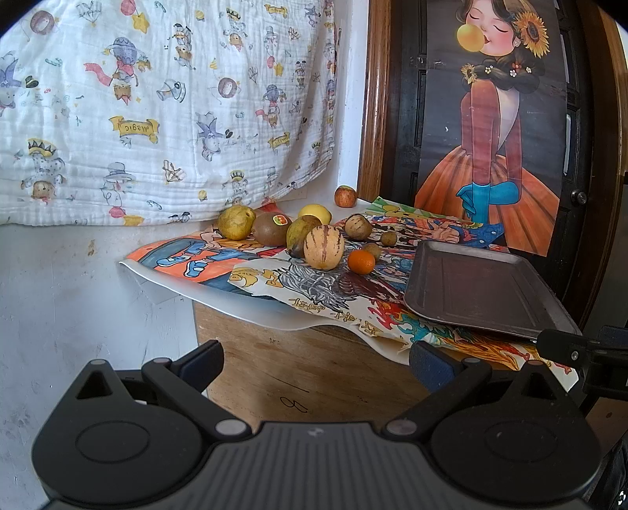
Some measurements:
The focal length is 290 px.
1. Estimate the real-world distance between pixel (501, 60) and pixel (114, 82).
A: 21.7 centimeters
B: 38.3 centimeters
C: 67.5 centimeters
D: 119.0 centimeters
D
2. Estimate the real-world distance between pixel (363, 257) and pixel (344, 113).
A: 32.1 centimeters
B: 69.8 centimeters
B
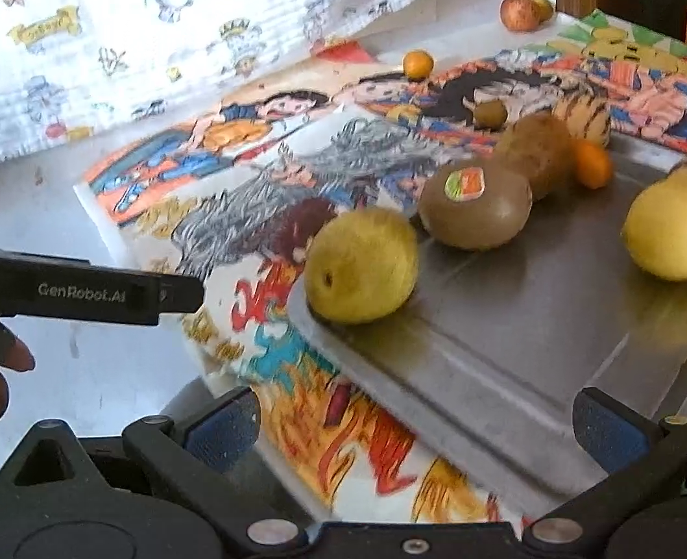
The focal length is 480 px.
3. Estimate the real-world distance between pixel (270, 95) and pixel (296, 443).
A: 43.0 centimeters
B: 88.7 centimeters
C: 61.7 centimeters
A
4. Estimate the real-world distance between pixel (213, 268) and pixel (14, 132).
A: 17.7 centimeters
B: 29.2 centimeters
B
